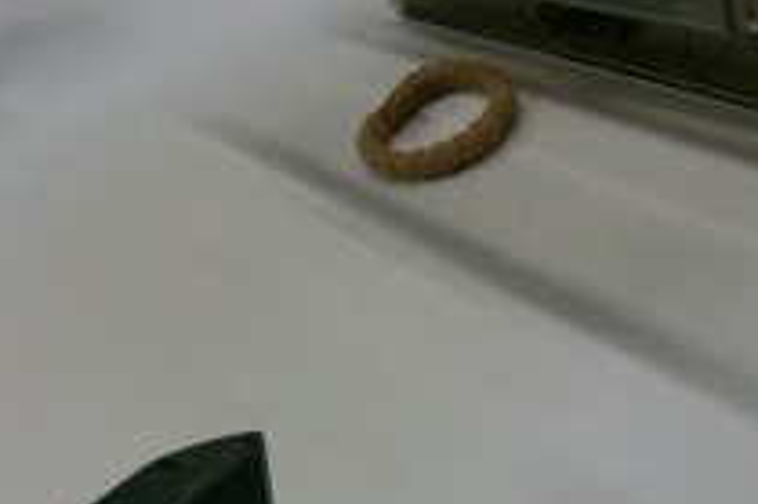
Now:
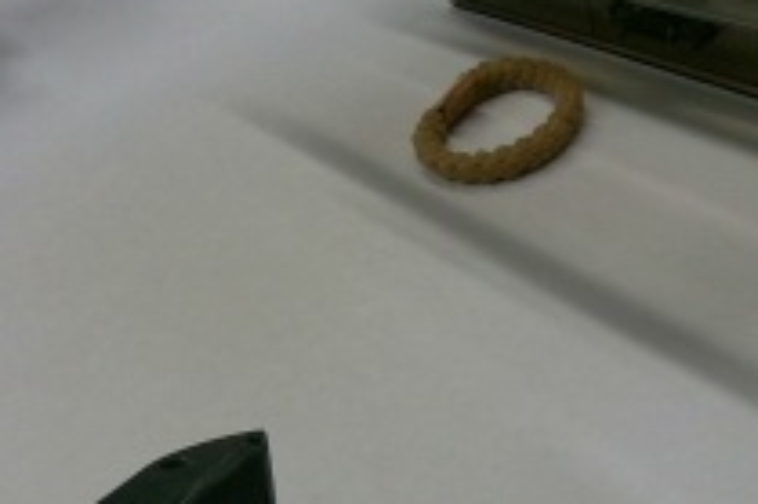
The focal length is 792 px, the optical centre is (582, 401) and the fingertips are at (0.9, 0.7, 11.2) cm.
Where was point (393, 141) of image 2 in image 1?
[339, 145]
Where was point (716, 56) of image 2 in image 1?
[638, 49]
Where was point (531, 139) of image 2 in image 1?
[465, 135]
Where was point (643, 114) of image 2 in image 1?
[574, 107]
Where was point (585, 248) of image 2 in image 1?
[515, 235]
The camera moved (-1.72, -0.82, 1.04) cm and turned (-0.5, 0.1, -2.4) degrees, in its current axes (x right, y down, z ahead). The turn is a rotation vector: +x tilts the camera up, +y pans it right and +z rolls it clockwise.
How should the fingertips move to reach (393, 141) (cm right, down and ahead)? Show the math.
In image 1: (339, 145)
Lens distortion: small
Without the rotation = (339, 145) rotated by (0.5, -0.1, 2.4) degrees = (348, 127)
Disparity in x = 348 - 393 = -45 px
Pixels from centre = 348 - 582 = -234 px
Depth = (focal length * move right - pixels from centre * move ahead) / disparity = (792 * (-1.72) - (-234) * 1.04) / (-45) = (-1362.24 - (-243.36)) / (-45) = -1118.88 / (-45) = 24.9 cm
Right of the camera = (x - centre x) * depth / focal length = (393 - 582) * 24.9 / 792 = -5.9 cm
Down from the camera = (y - centre y) * depth / focal length = (141 - 401) * 24.9 / 792 = -8.2 cm
Offset = (right, down, depth) - fingertips = (-5.9, -8.2, 24.9) - (0.9, 0.7, 11.2) = (-6.8, -8.9, 13.7) cm
If I closed now, would that point be between the fingertips? no
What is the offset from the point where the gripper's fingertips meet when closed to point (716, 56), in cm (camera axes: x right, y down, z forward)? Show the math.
In image 1: (638, 49)
Lens distortion: small
Without the rotation = (638, 49) rotated by (0.5, -0.1, 2.4) degrees = (652, 43)
Disparity in x = 652 - 716 = -64 px
Pixels from centre = 652 - 582 = 70 px
Depth = (focal length * move right - pixels from centre * move ahead) / disparity = (792 * (-1.72) - 70 * 1.04) / (-64) = (-1362.24 - 72.8) / (-64) = -1435.04 / (-64) = 22.4 cm
Right of the camera = (x - centre x) * depth / focal length = (716 - 582) * 22.4 / 792 = 3.8 cm
Down from the camera = (y - centre y) * depth / focal length = (56 - 401) * 22.4 / 792 = -9.8 cm
Offset = (right, down, depth) - fingertips = (3.8, -9.8, 22.4) - (0.9, 0.7, 11.2) = (2.9, -10.5, 11.2) cm
If I closed now, would that point be between the fingertips? no
